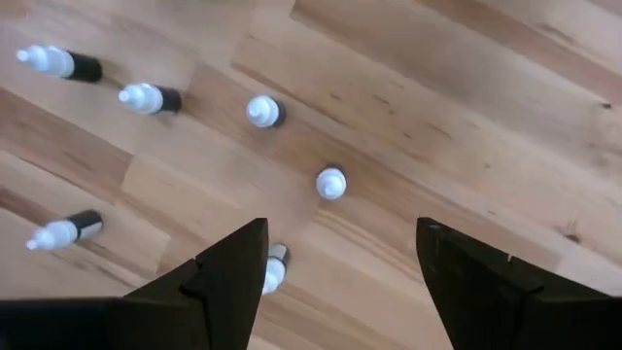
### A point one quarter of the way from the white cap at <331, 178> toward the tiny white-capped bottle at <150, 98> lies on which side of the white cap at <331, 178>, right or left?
Left.

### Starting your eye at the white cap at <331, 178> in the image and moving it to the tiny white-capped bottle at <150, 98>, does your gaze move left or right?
Left.

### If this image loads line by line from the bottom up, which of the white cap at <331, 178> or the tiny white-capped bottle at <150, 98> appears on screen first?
The white cap.

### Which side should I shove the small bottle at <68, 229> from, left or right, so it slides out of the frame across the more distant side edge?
Left.

